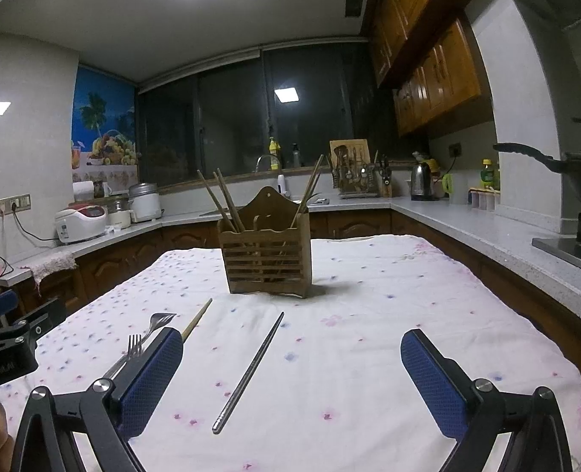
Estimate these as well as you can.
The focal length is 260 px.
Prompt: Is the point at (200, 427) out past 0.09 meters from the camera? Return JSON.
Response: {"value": true}

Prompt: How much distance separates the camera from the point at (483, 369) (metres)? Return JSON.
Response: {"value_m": 0.187}

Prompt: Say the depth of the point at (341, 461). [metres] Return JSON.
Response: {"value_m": 0.134}

